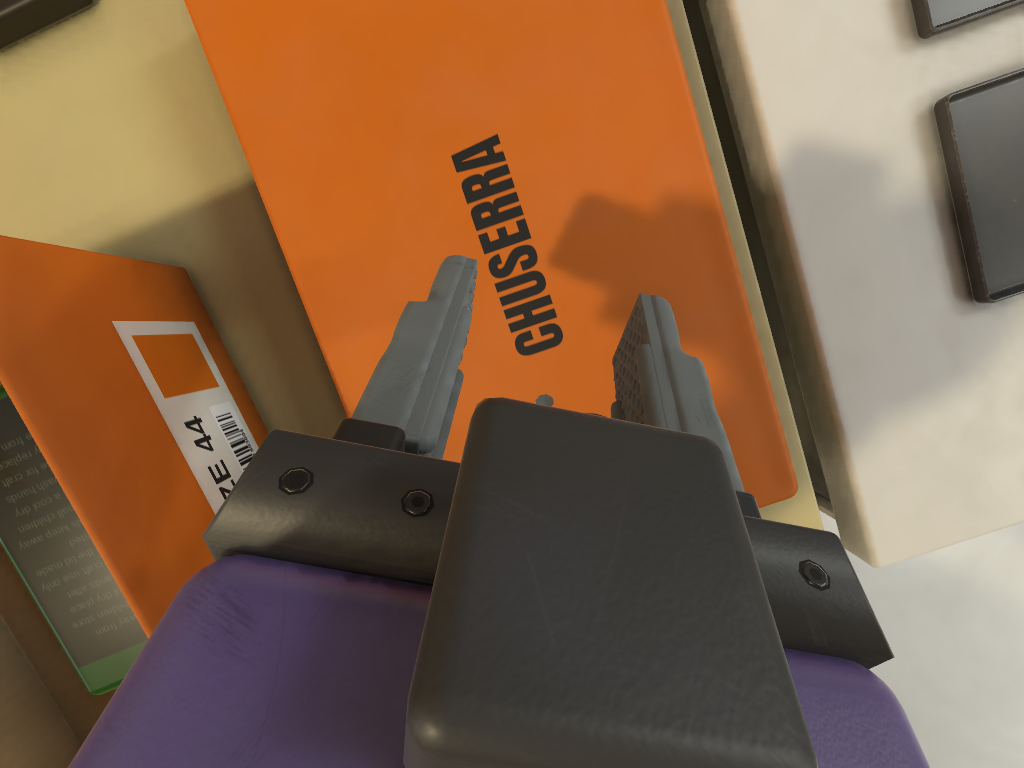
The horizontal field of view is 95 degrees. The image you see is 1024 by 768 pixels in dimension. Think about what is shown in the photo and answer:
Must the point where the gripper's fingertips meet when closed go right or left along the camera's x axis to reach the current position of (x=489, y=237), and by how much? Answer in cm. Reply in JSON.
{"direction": "left", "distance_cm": 2.3}

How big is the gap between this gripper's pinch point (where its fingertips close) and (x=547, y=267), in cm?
7.0

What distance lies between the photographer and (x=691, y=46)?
240 mm

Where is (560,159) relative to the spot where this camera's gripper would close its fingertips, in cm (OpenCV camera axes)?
(1.0, -7.8, 5.7)

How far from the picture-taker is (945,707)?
1.115 m

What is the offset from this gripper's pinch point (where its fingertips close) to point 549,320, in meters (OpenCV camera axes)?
(0.005, -0.006, 0.066)

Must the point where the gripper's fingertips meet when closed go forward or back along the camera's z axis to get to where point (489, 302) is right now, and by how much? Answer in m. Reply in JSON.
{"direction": "forward", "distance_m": 0.065}

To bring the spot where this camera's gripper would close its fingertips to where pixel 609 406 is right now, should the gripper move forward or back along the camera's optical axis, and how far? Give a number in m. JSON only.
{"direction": "forward", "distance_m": 0.071}

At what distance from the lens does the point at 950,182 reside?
24.8cm

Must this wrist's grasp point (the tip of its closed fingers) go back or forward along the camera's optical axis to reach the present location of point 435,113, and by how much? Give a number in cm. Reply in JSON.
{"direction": "forward", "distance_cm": 5.4}

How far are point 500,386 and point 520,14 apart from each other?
0.164 m

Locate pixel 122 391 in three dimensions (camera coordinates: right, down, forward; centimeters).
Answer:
(-14.9, 0.3, 18.0)

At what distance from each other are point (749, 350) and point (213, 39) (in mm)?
279

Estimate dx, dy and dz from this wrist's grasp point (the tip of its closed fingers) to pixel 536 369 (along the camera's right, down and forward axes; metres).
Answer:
(-0.001, 0.017, 0.069)

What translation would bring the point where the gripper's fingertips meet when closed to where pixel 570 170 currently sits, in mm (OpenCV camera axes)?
(14, -73, 58)

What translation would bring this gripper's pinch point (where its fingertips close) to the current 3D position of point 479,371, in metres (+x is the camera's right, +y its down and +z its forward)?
(-0.028, 0.018, 0.069)

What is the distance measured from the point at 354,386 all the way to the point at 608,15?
20.1 centimetres

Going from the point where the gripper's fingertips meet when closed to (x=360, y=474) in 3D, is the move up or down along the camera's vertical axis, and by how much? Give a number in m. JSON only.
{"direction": "down", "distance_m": 0.037}

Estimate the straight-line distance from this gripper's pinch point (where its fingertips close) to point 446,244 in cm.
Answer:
8.5

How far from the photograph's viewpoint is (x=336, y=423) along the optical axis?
0.861 ft
